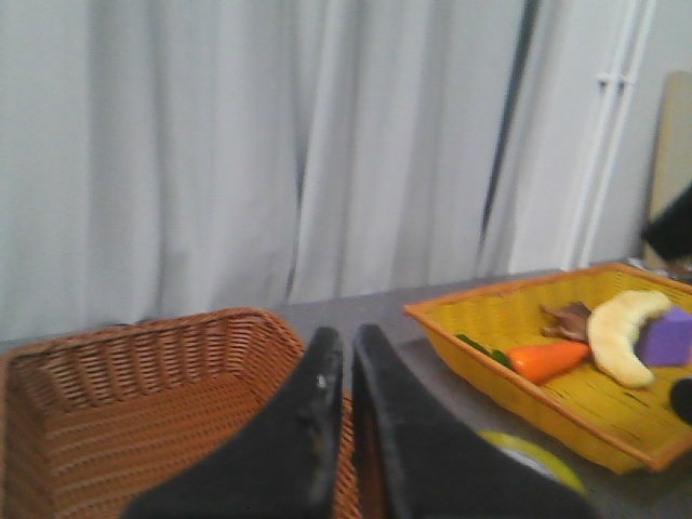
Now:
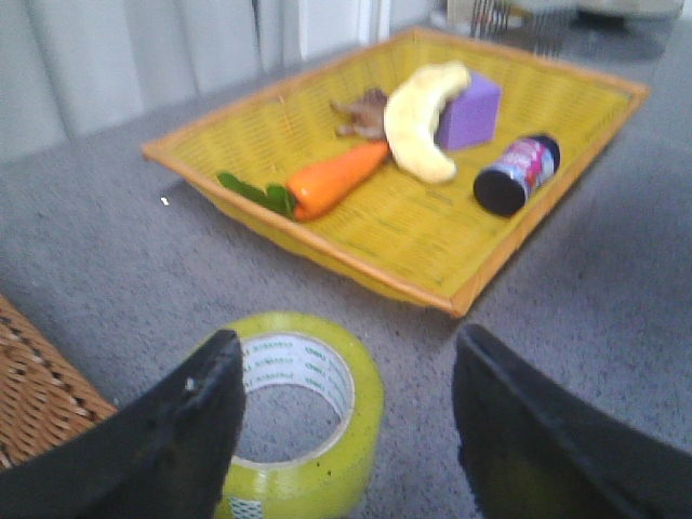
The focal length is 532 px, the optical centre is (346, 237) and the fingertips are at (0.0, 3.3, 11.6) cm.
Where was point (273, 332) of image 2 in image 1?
[504, 445]
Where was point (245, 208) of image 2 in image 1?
[481, 358]
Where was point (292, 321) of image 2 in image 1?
[517, 443]
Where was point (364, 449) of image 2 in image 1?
out of view
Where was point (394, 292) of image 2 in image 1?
[600, 446]
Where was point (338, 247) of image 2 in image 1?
[556, 398]
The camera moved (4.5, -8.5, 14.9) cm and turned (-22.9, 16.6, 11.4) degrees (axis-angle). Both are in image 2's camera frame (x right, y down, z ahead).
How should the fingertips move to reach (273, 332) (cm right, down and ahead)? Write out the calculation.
Match in image 1: (504, 445)
Lens distortion: small
Without the rotation = (504, 445) rotated by (22.9, -16.6, -11.4) degrees = (354, 202)
Shift in y = 202 - 332 = -130 px
Pixels from centre = 202 - 237 = -35 px
Depth = (focal length * move down - pixels from centre * move ahead) / shift = (532 * (-8.5) - (-35) * 14.9) / (-130) = (-4522 - (-521.5)) / (-130) = -4000.5 / (-130) = 30.8 cm
Right of the camera = (x - centre x) * depth / focal length = (273 - 346) * 30.8 / 532 = -4.2 cm
Down from the camera = (y - centre y) * depth / focal length = (332 - 237) * 30.8 / 532 = 5.5 cm
Offset = (right, down, depth) - fingertips = (-4.2, 5.5, 30.8) - (0.0, 3.3, 11.6) = (-4.2, 2.2, 19.2) cm
Between the fingers? no
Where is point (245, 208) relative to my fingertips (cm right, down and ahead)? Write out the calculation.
Match in image 1: (481, 358)
Lens distortion: small
Without the rotation = (481, 358) rotated by (22.9, -16.6, -11.4) degrees = (322, 129)
Shift in y = 129 - 208 = -79 px
Pixels from centre = 129 - 237 = -108 px
Depth = (focal length * move down - pixels from centre * move ahead) / shift = (532 * (-8.5) - (-108) * 14.9) / (-79) = (-4522 - (-1609.2)) / (-79) = -2912.8 / (-79) = 36.9 cm
Right of the camera = (x - centre x) * depth / focal length = (245 - 346) * 36.9 / 532 = -7.0 cm
Down from the camera = (y - centre y) * depth / focal length = (208 - 237) * 36.9 / 532 = -2.0 cm
Offset = (right, down, depth) - fingertips = (-7.0, -2.0, 36.9) - (0.0, 3.3, 11.6) = (-7.0, -5.3, 25.3) cm
Between the fingers? no
